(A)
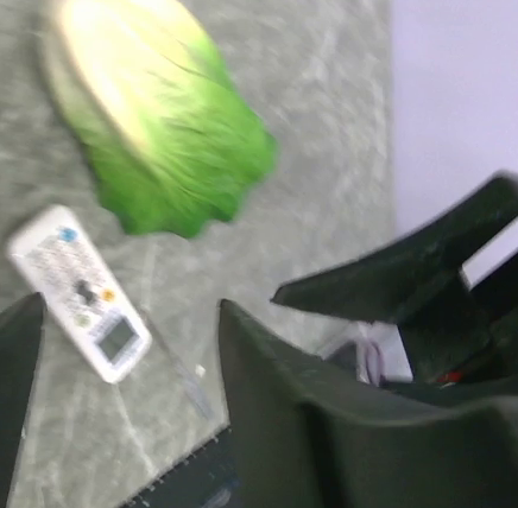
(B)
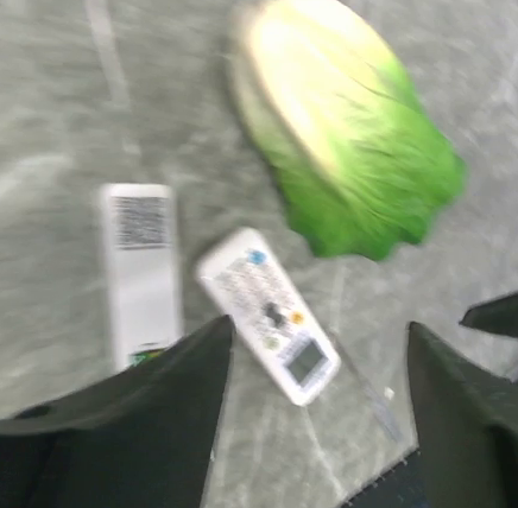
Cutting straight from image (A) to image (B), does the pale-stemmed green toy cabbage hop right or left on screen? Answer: Right.
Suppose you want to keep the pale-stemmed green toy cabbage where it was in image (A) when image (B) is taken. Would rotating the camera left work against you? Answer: Yes.
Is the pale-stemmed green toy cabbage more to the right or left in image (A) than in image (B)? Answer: Left.
